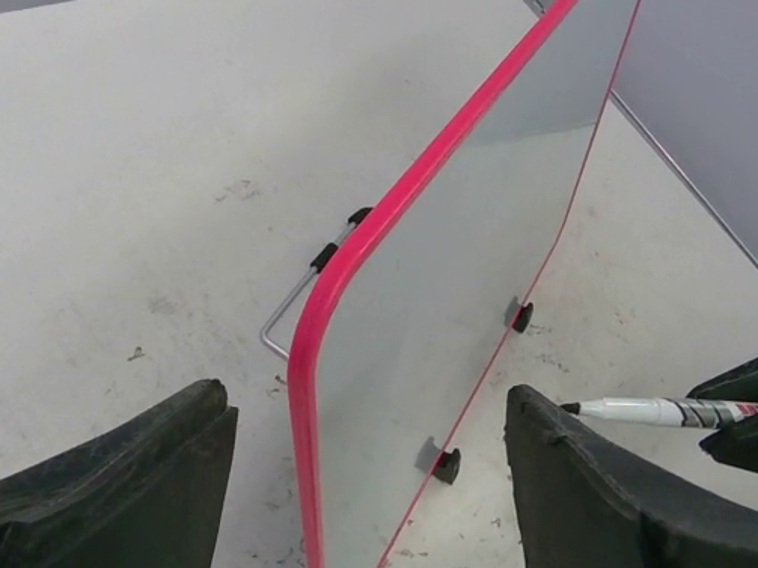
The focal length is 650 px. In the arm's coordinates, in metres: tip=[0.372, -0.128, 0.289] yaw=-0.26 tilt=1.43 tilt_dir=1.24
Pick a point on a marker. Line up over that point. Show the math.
Marker: pixel (659, 412)
Where the gripper would land: (315, 440)
Error right in the image ≈ 0.112 m
Error up in the image ≈ 0.023 m
Image right, in the arm's axes = (cos(yaw), sin(yaw)) = (cos(-0.26), sin(-0.26)) = (0.966, -0.257)
Image up, in the arm's axes = (-sin(yaw), cos(yaw)) = (0.257, 0.966)
Move = error right · image right + error up · image up = 0.112 · (0.966, -0.257) + 0.023 · (0.257, 0.966) = (0.114, -0.007) m
Goal = tip + move = (0.372, -0.128) + (0.114, -0.007) = (0.486, -0.135) m
Length of the move = √(0.114² + (-0.007)²) = 0.114 m
Lined up before moving (within 0.02 m)? 0.114 ≥ 0.02, so no
